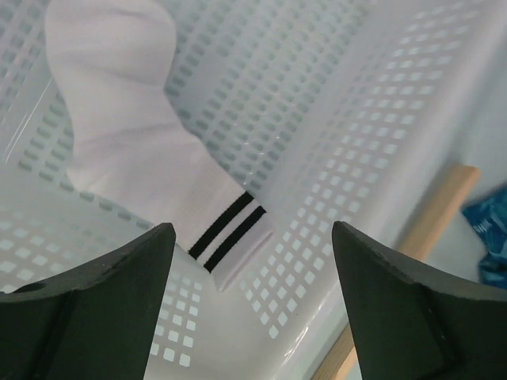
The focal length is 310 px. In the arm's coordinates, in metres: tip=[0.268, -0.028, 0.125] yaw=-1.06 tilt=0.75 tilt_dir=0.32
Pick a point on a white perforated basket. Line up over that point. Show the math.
White perforated basket: at (371, 134)
Where the gripper would land: (229, 190)
Error right in the image ≈ 0.089 m
Error up in the image ≈ 0.044 m
Image right, in the arm's axes = (cos(yaw), sin(yaw)) = (cos(-1.06), sin(-1.06)) = (0.489, -0.872)
Image up, in the arm's axes = (-sin(yaw), cos(yaw)) = (0.872, 0.489)
Move = error right × image right + error up × image up = 0.089 × (0.489, -0.872) + 0.044 × (0.872, 0.489) = (0.082, -0.056) m
New position = tip + move = (0.268, -0.028) + (0.082, -0.056) = (0.350, -0.084) m
Length of the move = √(0.082² + (-0.056)²) = 0.099 m
Lined up before the move (within 0.02 m)? 0.099 ≥ 0.02, so no
